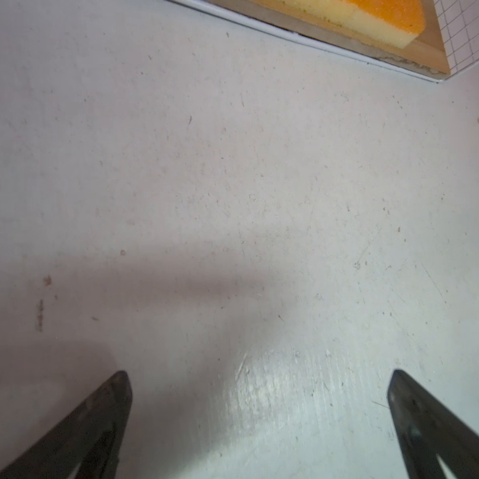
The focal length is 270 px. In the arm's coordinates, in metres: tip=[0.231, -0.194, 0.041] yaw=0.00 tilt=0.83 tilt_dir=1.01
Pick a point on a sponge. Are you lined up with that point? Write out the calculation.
Sponge: pixel (390, 20)
Going straight down, the gripper lands at: (219, 368)
Error right in the image ≈ 0.106 m
Error up in the image ≈ 0.205 m
Image right, in the arm's axes = (cos(yaw), sin(yaw)) = (cos(0.00), sin(0.00)) = (1.000, 0.000)
Image up, in the arm's axes = (-sin(yaw), cos(yaw)) = (0.000, 1.000)
Move = error right · image right + error up · image up = 0.106 · (1.000, 0.000) + 0.205 · (0.000, 1.000) = (0.106, 0.205) m
Goal = tip + move = (0.231, -0.194) + (0.106, 0.205) = (0.337, 0.011) m
Distance to move = √(0.106² + 0.205²) = 0.231 m
Lined up (within 0.02 m)? 0.231 ≥ 0.02, so no
